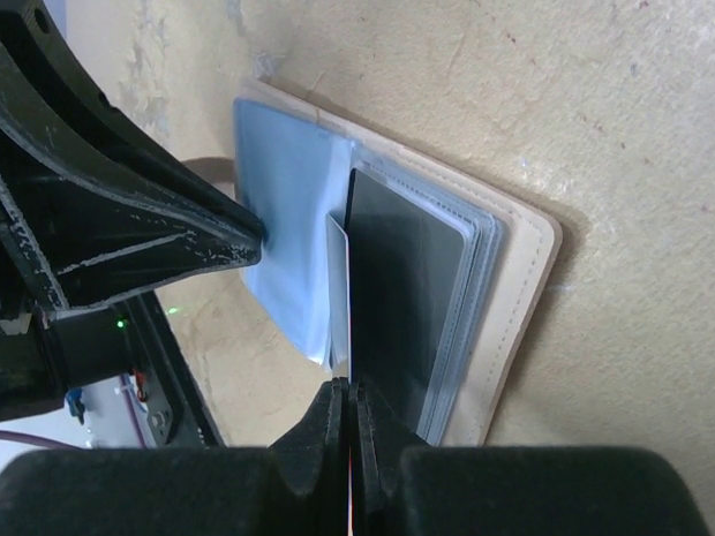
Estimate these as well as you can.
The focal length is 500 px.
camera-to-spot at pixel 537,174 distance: 12.5 centimetres
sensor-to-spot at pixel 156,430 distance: 45.1 centimetres
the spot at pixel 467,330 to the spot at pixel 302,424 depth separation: 4.2 centimetres
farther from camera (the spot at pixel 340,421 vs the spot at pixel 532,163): the spot at pixel 532,163
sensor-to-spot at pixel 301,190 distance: 19.7 centimetres
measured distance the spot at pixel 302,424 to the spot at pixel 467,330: 6.1 centimetres
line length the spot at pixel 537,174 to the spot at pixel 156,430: 43.3 centimetres
